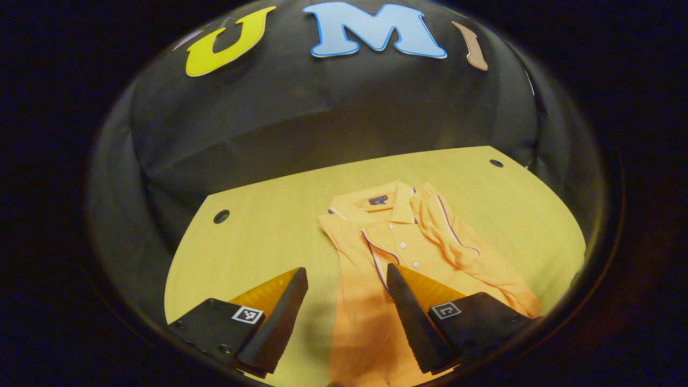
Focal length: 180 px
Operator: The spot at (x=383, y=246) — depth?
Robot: 229 millimetres
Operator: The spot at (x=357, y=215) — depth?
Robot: 316 millimetres
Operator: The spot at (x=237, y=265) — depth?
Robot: 253 millimetres
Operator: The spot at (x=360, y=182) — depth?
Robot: 427 millimetres
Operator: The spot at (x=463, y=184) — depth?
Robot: 360 millimetres
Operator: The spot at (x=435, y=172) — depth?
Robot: 419 millimetres
